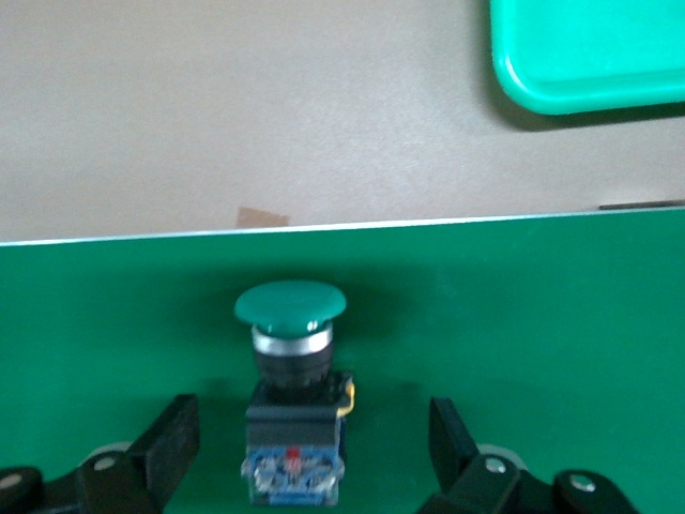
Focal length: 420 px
Is the surface at (59,420) nearer to the camera than the surface at (360,57), or the other way round?
Answer: The surface at (59,420) is closest.
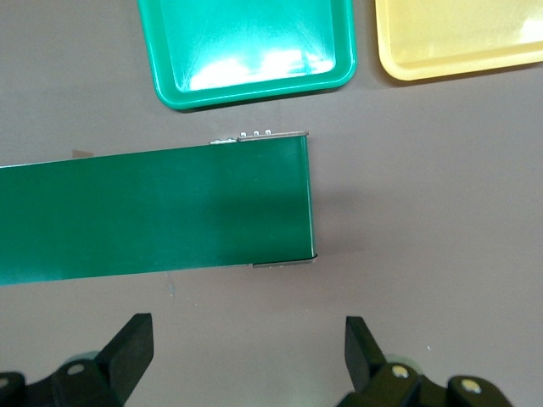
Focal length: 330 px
Is the surface at (87,303) nearer to the camera than the surface at (361,74), or the other way round?
Answer: The surface at (361,74) is closest.
